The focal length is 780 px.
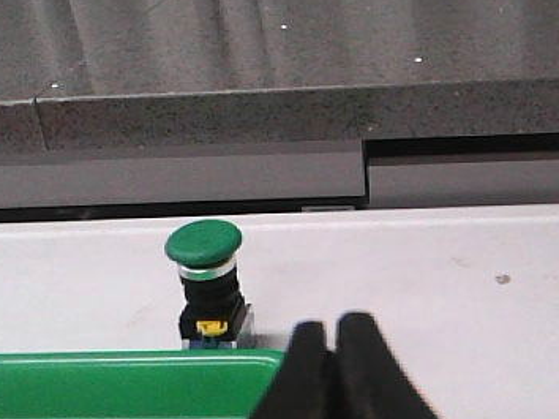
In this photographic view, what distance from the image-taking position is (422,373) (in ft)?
1.322

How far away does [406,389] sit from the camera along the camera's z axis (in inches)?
3.59

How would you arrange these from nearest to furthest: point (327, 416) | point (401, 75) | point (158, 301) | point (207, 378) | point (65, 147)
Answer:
point (327, 416) < point (207, 378) < point (158, 301) < point (401, 75) < point (65, 147)

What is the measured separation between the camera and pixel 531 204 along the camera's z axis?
0.547m

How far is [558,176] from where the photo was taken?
0.535 metres

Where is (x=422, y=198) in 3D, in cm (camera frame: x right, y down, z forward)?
(10.4, -0.8, 55.9)

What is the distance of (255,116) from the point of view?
0.530 m

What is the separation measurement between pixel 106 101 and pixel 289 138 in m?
0.128

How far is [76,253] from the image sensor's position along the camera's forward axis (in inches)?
21.88

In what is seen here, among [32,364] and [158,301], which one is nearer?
[32,364]

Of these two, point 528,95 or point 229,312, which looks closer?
point 229,312

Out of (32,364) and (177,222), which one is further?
(177,222)

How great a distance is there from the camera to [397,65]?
1.782 ft

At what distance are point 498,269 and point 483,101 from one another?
11.0 cm

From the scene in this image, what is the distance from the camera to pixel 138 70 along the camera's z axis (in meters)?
0.593

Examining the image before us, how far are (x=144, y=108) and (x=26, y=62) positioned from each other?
158mm

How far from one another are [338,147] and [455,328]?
167 millimetres

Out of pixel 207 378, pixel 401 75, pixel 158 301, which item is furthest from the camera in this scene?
pixel 401 75

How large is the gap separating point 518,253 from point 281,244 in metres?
0.157

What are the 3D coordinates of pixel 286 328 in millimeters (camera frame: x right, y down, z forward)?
(4, 68, 451)

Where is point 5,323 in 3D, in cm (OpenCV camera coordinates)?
(-16.5, 6.8, 49.1)

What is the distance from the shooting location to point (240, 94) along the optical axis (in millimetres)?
524

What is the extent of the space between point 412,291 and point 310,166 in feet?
0.440
